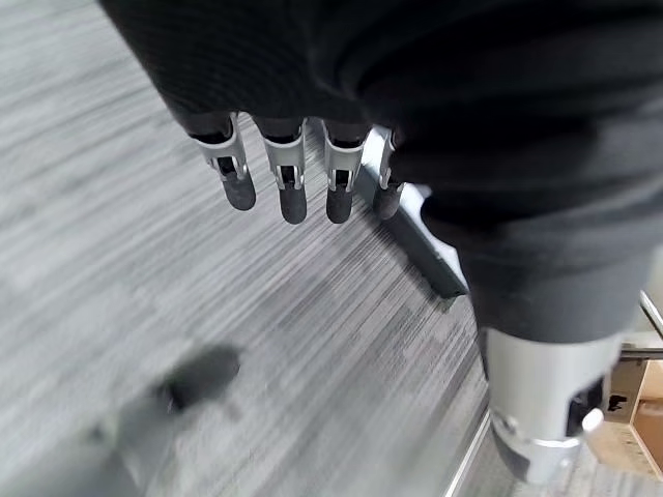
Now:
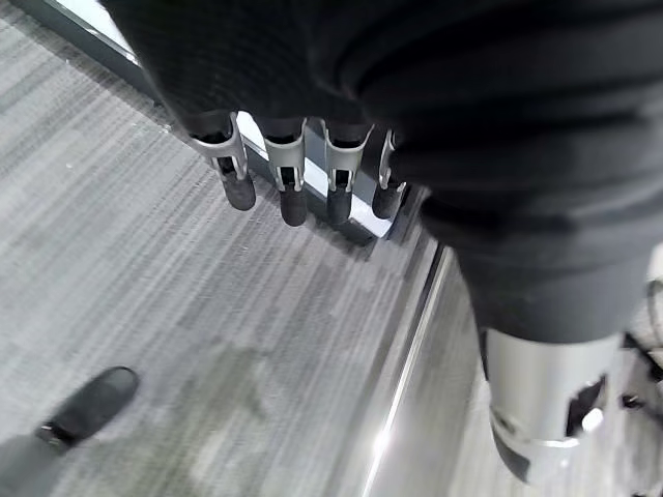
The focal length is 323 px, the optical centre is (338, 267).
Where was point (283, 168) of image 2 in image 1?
on the gripper
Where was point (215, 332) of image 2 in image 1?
[306, 341]
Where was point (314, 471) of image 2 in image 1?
out of view
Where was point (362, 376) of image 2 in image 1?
[419, 422]
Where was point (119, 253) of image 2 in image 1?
[250, 251]
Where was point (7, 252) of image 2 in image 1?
[168, 228]
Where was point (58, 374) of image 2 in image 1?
[178, 342]
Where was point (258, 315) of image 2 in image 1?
[344, 337]
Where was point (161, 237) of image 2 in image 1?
[284, 247]
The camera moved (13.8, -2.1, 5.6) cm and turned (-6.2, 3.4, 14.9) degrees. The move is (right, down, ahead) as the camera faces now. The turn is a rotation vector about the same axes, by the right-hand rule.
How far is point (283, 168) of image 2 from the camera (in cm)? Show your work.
Same point in image 1: it moves with the camera, so can't triangulate
Depth by eye ≈ 15.6 cm
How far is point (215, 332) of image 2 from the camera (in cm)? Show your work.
Same point in image 1: (306, 341)
Lens distortion: small
With the camera's turn undone = (306, 341) rotated by (6.2, -3.4, -14.9) degrees = (303, 314)
Shift in x = 303 − 215 = 88 px
Pixels from centre = 303 − 338 = -35 px
Depth = (focal length × move right − pixels from centre × move ahead) ÷ shift = (323 × 13.8 − (-35) × 5.6) ÷ 88 = (4457.4 − (-196)) ÷ 88 = 4653.4 ÷ 88 = 52.9 cm
